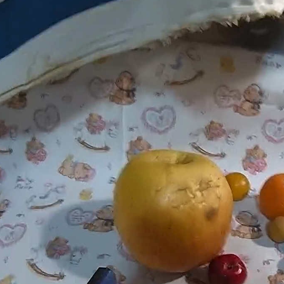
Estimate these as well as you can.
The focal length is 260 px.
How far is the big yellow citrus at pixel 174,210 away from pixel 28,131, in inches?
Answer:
~9.1 inches
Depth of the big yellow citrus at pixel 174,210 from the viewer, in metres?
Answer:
~0.142 metres
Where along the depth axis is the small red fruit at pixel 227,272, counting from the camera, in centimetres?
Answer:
~14.5 centimetres
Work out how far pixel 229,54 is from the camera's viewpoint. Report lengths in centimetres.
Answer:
~24.1 centimetres
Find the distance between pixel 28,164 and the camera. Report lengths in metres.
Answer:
~0.310 metres
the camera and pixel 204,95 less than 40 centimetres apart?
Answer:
yes
